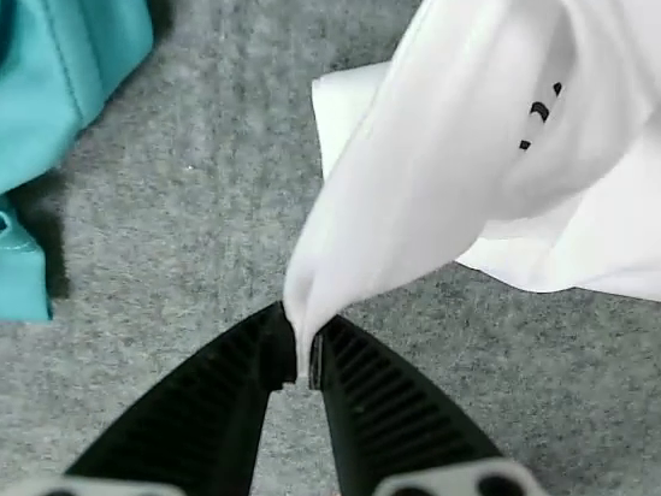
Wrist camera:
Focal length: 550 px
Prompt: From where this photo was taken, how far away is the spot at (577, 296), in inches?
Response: 7.8 inches from the camera.

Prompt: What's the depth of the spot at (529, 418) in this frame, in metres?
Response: The depth is 0.228 metres.

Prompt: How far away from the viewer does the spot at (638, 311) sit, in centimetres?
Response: 20.1 centimetres or so.

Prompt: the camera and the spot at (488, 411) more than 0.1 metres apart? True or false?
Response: true

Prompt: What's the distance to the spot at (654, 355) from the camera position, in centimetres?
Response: It's 21.1 centimetres away.

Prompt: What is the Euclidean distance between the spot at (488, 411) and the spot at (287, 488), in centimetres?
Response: Straight line: 9.5 centimetres.

